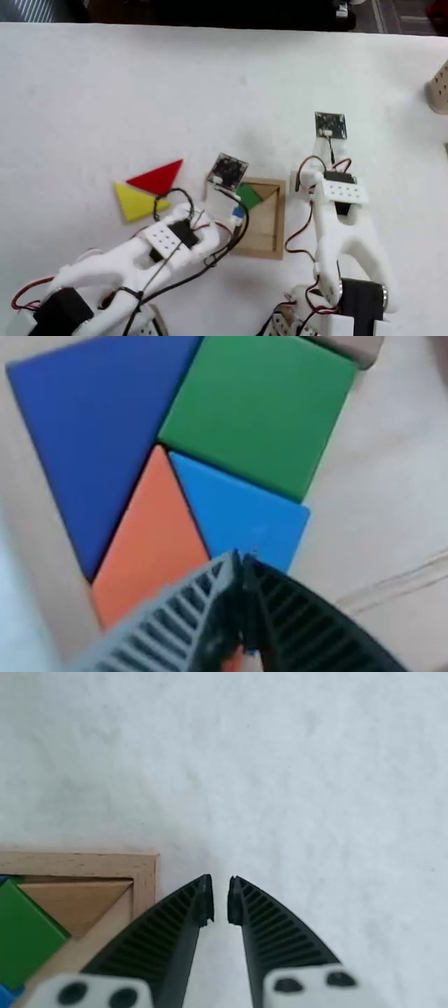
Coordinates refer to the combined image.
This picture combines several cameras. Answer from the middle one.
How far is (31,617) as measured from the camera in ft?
0.451

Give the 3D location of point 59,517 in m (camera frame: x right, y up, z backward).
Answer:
(-0.036, -0.003, -0.133)

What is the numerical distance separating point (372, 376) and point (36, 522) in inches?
3.47

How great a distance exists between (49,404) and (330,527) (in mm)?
72

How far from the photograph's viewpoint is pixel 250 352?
13.7 cm

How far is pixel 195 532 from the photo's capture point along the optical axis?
0.134 m

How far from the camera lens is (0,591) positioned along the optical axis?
0.453ft

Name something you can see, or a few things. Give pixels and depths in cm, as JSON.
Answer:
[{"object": "green square", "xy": [261, 398], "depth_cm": 13.7}, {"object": "light blue triangle", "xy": [240, 510], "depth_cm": 13.5}, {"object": "dark blue triangle", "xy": [101, 424], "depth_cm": 13.5}]

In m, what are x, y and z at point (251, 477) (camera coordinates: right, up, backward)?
(0.006, 0.006, -0.135)

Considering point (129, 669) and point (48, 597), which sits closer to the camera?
point (129, 669)

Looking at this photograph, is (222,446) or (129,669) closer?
(129,669)

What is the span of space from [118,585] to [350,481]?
0.199 ft

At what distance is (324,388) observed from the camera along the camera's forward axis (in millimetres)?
137

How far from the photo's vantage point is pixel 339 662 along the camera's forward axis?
0.095m

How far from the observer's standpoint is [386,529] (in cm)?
14.3

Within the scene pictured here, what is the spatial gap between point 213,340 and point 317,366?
0.025 m

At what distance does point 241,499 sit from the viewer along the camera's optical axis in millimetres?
135

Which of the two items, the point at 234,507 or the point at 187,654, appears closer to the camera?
the point at 187,654
